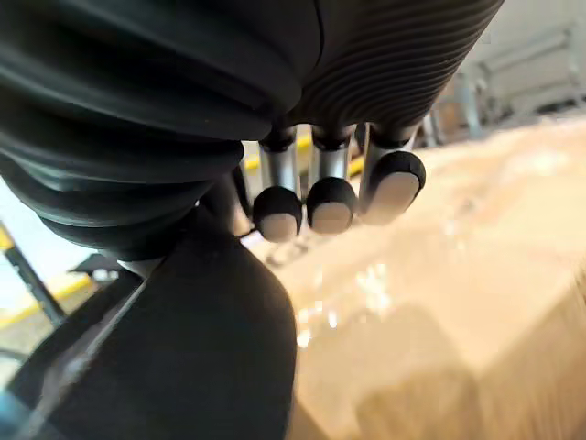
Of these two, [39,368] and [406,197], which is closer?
[39,368]

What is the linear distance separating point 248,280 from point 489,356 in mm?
96

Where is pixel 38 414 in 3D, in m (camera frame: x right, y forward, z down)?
(-0.044, 0.048, 0.032)

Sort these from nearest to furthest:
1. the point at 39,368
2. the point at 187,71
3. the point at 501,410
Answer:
the point at 187,71, the point at 39,368, the point at 501,410

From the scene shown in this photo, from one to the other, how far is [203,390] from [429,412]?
8.1 centimetres

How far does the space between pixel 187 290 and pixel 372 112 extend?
2.72 inches

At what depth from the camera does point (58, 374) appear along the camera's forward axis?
0.064 metres

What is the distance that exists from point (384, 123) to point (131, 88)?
0.071m

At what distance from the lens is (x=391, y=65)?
0.063 m

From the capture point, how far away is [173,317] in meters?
0.060

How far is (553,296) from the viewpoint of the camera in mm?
116

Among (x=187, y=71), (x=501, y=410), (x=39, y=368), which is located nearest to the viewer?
(x=187, y=71)

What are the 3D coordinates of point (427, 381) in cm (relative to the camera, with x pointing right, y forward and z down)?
(5.0, 9.8, 5.3)

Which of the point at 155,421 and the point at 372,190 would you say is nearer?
the point at 155,421

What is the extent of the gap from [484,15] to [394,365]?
0.110 meters

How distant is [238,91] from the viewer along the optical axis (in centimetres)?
4.9

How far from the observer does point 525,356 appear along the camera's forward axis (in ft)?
0.344

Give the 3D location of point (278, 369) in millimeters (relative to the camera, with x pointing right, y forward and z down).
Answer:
(-2, 67, 33)

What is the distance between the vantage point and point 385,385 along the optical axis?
0.336ft

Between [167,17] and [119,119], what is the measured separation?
0.054 ft

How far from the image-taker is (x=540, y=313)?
0.112 meters

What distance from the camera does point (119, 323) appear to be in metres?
0.055

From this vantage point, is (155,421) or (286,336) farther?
(286,336)
